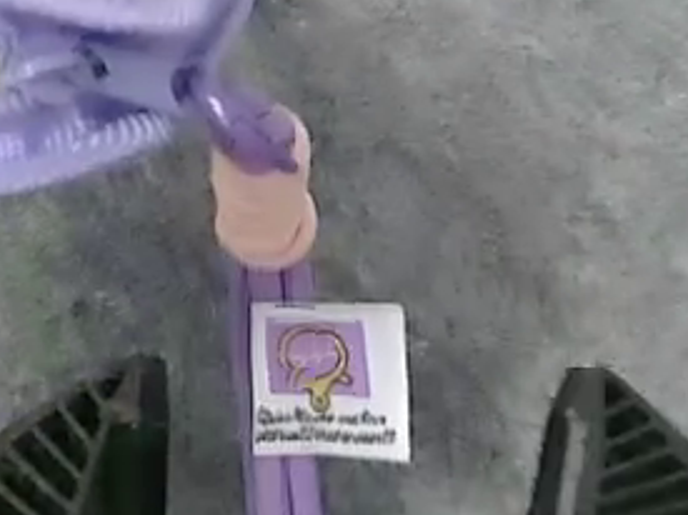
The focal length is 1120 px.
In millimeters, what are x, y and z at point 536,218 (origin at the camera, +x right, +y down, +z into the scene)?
(45, -9, 272)

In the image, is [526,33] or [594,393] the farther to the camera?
[526,33]

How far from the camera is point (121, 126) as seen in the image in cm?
13.9

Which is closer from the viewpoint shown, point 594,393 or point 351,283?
point 594,393

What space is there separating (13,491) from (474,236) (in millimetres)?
179

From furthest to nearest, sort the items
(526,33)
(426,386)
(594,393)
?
(526,33) → (426,386) → (594,393)

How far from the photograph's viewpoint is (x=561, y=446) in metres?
0.118

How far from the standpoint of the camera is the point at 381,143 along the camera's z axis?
286 millimetres

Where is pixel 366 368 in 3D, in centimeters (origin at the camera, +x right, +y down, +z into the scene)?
(0.4, 2.0, 21.1)

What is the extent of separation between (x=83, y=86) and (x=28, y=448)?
0.155 feet

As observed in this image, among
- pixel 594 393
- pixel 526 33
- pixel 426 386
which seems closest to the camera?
pixel 594 393

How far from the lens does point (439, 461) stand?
24.5 centimetres

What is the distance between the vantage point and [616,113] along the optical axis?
28.3 centimetres

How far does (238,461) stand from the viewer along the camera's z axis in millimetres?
249

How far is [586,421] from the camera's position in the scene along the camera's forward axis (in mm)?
118

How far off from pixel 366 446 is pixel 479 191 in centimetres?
8.8

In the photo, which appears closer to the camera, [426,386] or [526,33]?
[426,386]

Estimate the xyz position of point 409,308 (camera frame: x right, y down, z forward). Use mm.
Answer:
(15, 12, 263)

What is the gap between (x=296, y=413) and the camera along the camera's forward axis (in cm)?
21.2

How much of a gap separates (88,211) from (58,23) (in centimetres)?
15.8

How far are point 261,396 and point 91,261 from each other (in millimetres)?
84

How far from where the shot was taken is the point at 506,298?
0.859ft

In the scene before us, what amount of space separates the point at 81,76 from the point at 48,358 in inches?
5.64
